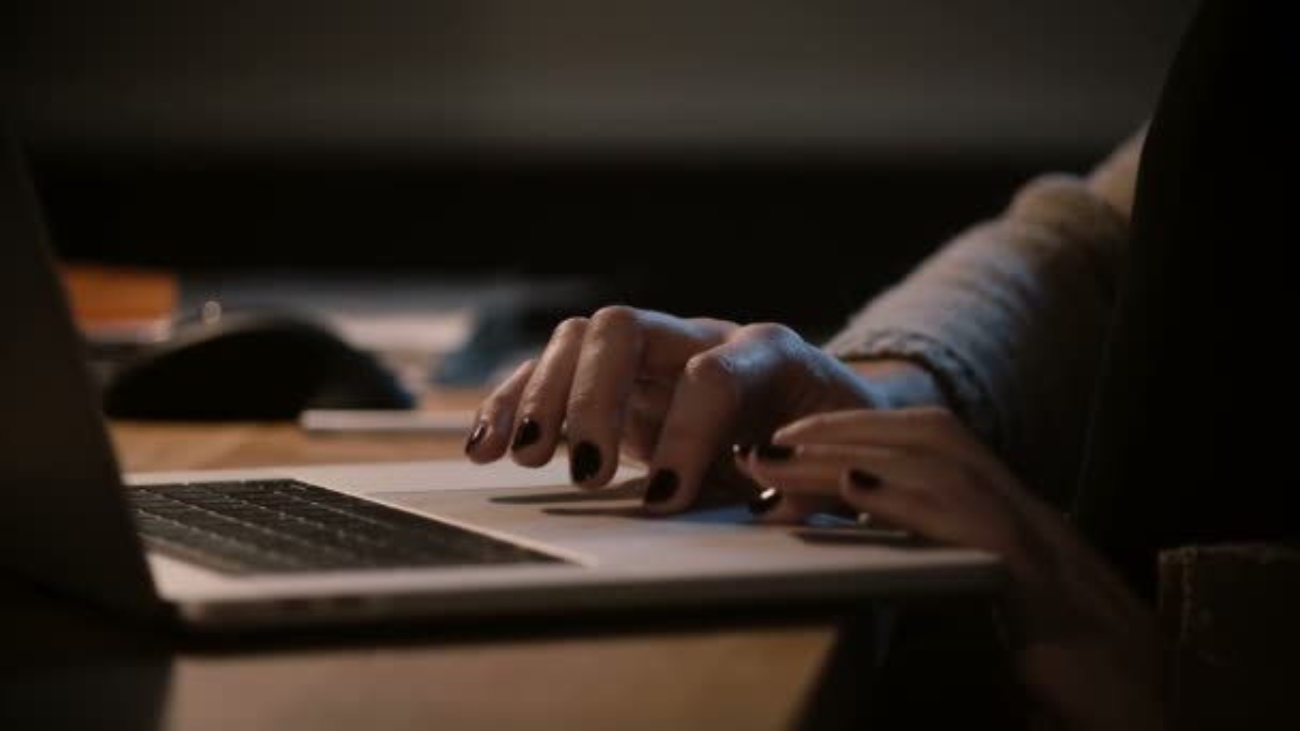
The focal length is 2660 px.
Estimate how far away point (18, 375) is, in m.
0.55
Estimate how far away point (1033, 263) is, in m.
0.96
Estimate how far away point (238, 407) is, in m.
0.96
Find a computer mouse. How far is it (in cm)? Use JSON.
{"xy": [249, 372], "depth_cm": 96.2}
